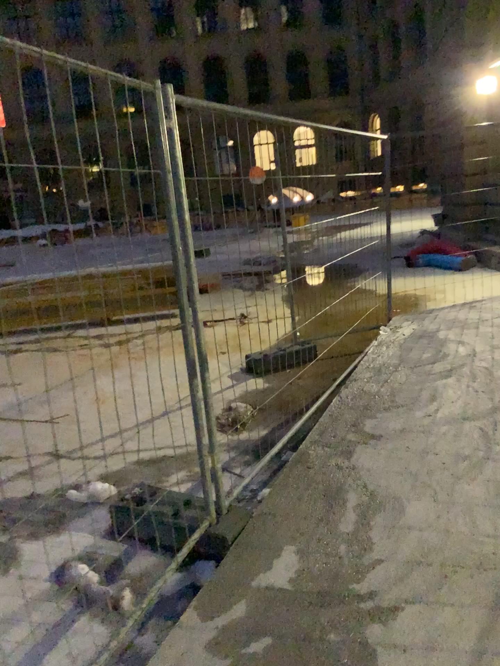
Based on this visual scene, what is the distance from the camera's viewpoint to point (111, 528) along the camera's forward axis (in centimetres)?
262

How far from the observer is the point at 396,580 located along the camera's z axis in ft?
6.70

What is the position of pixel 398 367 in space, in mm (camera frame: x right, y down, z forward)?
(1116, 307, 4133)

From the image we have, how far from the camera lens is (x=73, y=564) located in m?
2.30

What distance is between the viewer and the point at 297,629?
73.5 inches

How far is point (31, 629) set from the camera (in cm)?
206

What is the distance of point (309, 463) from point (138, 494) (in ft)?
2.96

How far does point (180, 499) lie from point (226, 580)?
0.58m

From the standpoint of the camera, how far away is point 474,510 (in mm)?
2363

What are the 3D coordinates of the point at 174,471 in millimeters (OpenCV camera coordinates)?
(-437, 854, 3256)

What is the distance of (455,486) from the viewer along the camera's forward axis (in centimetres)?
255

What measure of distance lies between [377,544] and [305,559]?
31cm

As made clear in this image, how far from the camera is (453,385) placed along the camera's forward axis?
3.65 m

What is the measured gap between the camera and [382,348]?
15.0 ft

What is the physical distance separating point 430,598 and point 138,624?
1038 millimetres

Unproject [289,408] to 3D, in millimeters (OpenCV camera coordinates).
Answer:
(240, 493, 3297)
